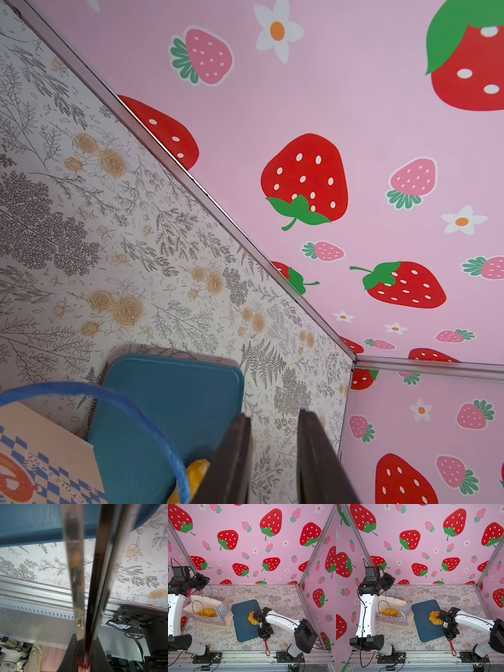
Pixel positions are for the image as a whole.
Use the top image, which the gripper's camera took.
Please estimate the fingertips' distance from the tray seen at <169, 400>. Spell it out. Forty-two centimetres.
